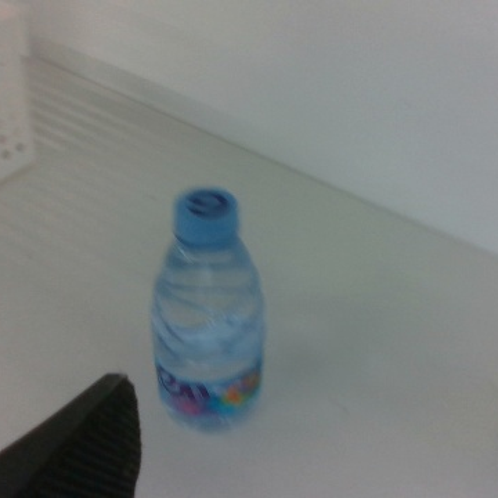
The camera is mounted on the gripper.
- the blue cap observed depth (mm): 289
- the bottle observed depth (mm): 324
